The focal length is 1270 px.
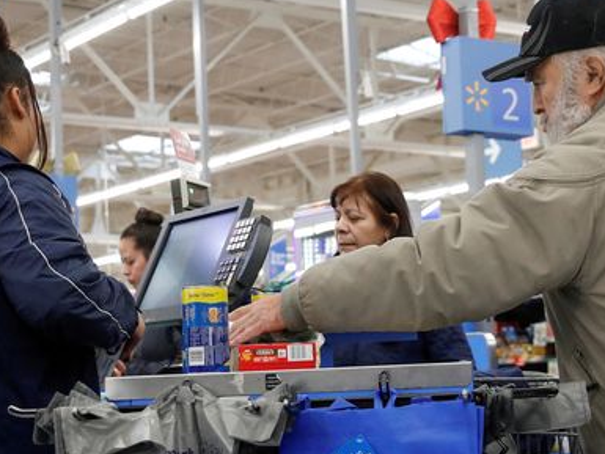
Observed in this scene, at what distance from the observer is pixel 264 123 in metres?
22.8

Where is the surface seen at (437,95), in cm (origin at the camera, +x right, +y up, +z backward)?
(151, 147, -1419)

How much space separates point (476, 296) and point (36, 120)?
1005 mm

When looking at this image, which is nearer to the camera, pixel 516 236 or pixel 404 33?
pixel 516 236

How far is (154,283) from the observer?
10.4 ft

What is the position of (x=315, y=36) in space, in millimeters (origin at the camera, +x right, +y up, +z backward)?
(185, 2700, -18247)

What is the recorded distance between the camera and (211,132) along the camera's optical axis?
1926 centimetres

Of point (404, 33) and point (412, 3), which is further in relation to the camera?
point (404, 33)

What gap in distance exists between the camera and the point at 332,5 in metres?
13.5

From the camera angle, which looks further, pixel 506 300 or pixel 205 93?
pixel 205 93

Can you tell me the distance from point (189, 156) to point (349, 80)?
431 cm

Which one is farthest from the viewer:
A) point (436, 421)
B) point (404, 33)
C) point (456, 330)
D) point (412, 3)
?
point (404, 33)

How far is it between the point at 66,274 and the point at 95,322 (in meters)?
0.10

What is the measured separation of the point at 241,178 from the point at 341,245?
2233 cm

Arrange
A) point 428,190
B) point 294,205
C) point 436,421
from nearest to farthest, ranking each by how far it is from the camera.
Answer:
point 436,421
point 428,190
point 294,205

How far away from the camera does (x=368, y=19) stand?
53.2 feet

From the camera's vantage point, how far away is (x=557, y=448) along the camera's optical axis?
223 cm

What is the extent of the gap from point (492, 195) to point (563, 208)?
0.37 feet

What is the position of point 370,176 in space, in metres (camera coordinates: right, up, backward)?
(0.21, 0.16, -3.97)

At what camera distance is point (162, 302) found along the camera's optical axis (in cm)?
307

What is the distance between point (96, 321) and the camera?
2.21m

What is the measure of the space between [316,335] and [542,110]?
2.30 ft

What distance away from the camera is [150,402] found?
203cm
